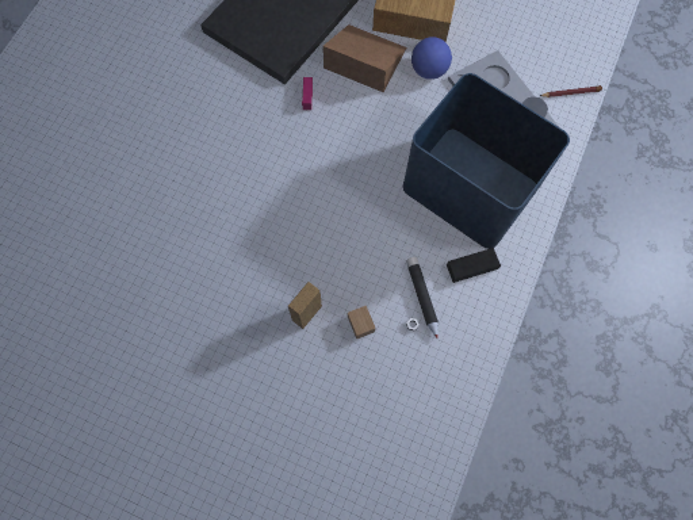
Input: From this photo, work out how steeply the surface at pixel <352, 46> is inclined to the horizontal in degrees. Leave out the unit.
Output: 31
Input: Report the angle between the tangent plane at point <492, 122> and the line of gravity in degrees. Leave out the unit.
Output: 0
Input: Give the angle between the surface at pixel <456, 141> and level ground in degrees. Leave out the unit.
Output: 1
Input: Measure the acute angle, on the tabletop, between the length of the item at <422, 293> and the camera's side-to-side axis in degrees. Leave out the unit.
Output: 74
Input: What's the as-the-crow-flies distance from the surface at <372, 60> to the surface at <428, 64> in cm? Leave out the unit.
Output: 9.0
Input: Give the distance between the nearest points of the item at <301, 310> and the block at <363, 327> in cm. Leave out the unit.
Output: 4.1
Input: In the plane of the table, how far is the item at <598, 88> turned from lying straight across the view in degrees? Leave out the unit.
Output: 8
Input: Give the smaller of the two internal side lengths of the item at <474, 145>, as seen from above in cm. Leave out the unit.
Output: 14.0
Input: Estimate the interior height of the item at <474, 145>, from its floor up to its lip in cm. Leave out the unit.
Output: 15.3
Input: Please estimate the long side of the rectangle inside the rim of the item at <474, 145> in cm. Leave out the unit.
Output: 17.2
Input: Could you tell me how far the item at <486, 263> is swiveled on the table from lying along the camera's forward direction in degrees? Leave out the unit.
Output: 71
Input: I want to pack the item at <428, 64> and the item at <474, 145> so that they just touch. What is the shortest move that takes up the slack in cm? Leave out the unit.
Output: 8.4
